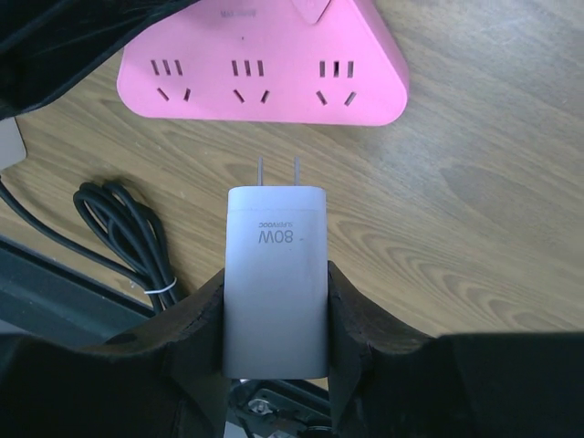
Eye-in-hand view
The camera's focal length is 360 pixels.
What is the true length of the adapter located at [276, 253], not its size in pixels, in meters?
0.054

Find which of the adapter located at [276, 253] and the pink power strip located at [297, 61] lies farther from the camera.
pink power strip

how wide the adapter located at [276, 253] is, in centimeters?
3.0

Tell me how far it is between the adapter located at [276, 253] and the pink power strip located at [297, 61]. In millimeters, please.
99

